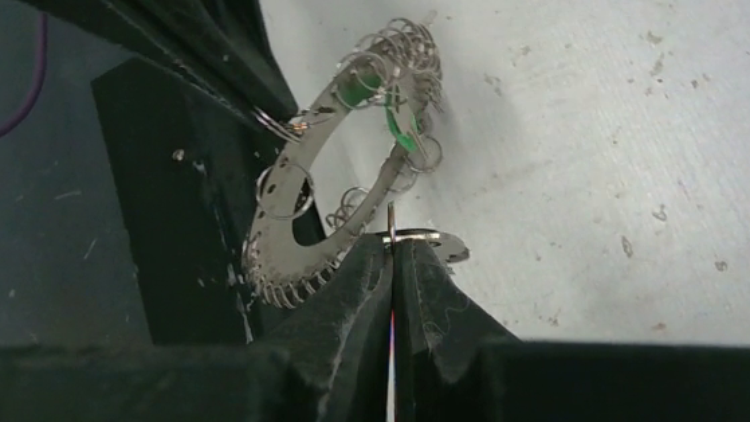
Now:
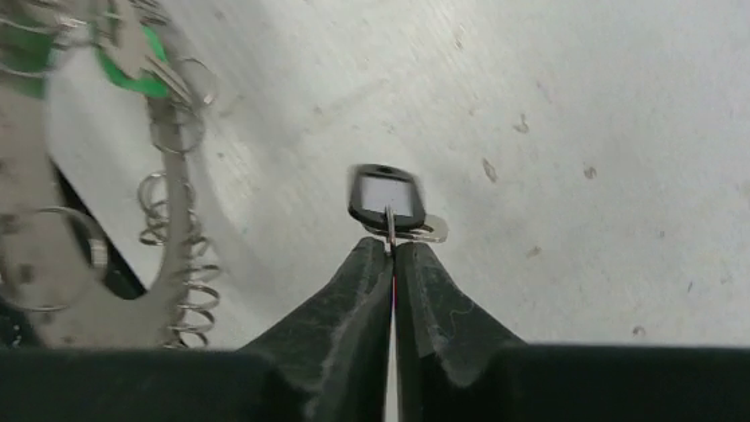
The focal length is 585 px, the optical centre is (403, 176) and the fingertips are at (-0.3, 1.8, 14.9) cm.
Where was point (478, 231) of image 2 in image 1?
[608, 297]
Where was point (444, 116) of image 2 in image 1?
[595, 196]
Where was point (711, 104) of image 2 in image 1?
out of view
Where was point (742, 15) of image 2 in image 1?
out of view
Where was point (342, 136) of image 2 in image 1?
[509, 198]
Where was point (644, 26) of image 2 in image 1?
out of view
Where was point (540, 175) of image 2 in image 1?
[672, 259]
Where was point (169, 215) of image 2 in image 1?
[350, 216]
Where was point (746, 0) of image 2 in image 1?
out of view
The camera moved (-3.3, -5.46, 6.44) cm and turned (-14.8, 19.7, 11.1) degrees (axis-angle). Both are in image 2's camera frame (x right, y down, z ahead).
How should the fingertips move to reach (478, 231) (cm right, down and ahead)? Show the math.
Same point in image 1: (608, 297)
Lens distortion: small
Without the rotation = (608, 297) rotated by (14.8, -19.7, -11.1) degrees = (402, 121)
Parallax in y = 121 − 231 = -110 px
Pixels from centre = 121 − 176 = -55 px
Depth = (focal length × move down − pixels from centre × move ahead) ÷ parallax = (585 × (-5.46) − (-55) × 6.44) ÷ (-110) = (-3194.1 − (-354.2)) ÷ (-110) = -2839.9 ÷ (-110) = 25.8 cm
Right of the camera = (x − centre x) × depth ÷ focal length = (478 − 403) × 25.8 ÷ 585 = 3.3 cm
Down from the camera = (y − centre y) × depth ÷ focal length = (231 − 176) × 25.8 ÷ 585 = 2.4 cm
Offset = (right, down, depth) − fingertips = (3.3, 2.4, 25.8) − (-0.3, 1.8, 14.9) = (3.6, 0.6, 10.9) cm
Between the fingers? no
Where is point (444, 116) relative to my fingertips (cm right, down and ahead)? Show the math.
Same point in image 1: (595, 196)
Lens distortion: small
Without the rotation = (595, 196) rotated by (14.8, -19.7, -11.1) degrees = (376, 27)
Parallax in y = 27 − 116 = -89 px
Pixels from centre = 27 − 176 = -149 px
Depth = (focal length × move down − pixels from centre × move ahead) ÷ parallax = (585 × (-5.46) − (-149) × 6.44) ÷ (-89) = (-3194.1 − (-959.56)) ÷ (-89) = -2234.54 ÷ (-89) = 25.1 cm
Right of the camera = (x − centre x) × depth ÷ focal length = (444 − 403) × 25.1 ÷ 585 = 1.8 cm
Down from the camera = (y − centre y) × depth ÷ focal length = (116 − 176) × 25.1 ÷ 585 = -2.6 cm
Offset = (right, down, depth) − fingertips = (1.8, -2.6, 25.1) − (-0.3, 1.8, 14.9) = (2.1, -4.4, 10.2) cm
Between the fingers? no
